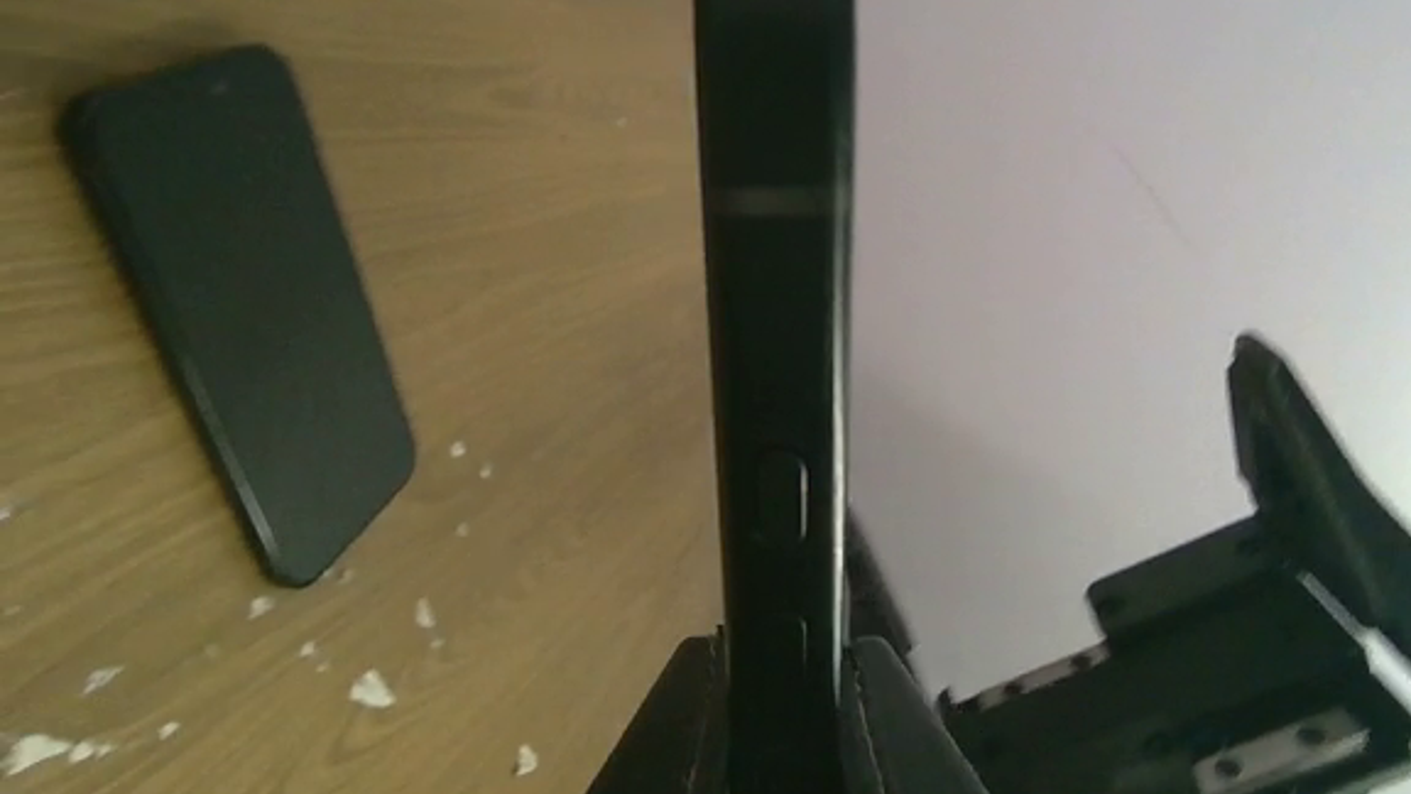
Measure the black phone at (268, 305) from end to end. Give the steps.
Actual size ~ 14.4 cm
Endpoints: (160, 73), (369, 522)
Size in the image = sqrt((369 - 160)**2 + (522 - 73)**2) = 495 px
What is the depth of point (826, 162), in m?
0.062
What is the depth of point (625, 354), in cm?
52.3
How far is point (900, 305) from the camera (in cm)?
72.9
